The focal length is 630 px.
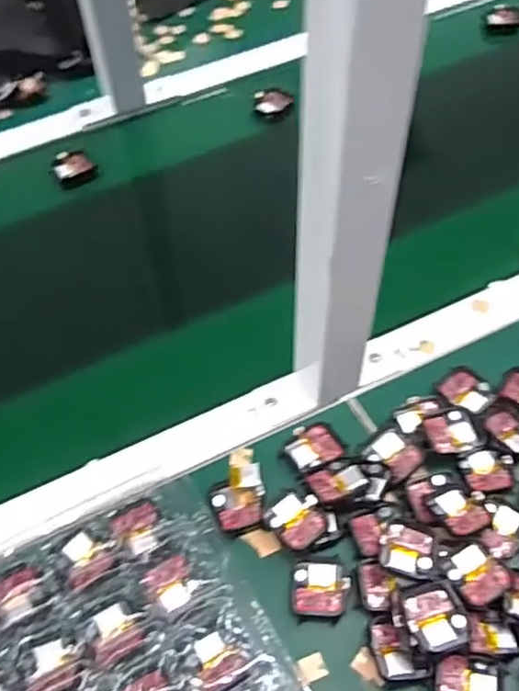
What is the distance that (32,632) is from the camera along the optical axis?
1.256 feet

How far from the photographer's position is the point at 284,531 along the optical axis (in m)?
0.424

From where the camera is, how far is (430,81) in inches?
51.17

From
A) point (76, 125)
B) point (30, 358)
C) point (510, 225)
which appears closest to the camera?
point (510, 225)

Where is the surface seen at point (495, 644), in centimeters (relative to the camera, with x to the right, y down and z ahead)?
(15.2, 19.3, 37.4)

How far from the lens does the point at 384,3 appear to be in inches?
11.65

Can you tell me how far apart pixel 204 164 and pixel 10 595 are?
0.662 m

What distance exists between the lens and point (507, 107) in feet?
4.593

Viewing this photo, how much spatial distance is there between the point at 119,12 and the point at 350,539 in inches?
22.15

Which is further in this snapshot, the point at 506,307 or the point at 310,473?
the point at 506,307

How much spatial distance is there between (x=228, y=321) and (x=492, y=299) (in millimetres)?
247

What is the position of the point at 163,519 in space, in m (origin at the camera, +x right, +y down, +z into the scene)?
(-0.068, 0.126, 0.431)

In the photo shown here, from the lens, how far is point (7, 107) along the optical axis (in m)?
0.778

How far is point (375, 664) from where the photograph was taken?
37.0 centimetres

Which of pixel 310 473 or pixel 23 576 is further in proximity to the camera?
pixel 310 473

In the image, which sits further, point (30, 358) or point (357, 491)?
point (30, 358)

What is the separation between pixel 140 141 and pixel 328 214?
499 millimetres

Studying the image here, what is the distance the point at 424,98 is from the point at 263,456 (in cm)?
106.4

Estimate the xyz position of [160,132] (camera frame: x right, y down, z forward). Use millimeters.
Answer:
(-118, -239, 817)

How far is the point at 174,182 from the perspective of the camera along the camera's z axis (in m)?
0.912

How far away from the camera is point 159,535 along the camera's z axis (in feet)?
1.390

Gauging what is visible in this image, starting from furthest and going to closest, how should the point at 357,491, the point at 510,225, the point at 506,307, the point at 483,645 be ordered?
the point at 510,225 > the point at 506,307 > the point at 357,491 > the point at 483,645

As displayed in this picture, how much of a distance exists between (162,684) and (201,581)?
0.071 metres
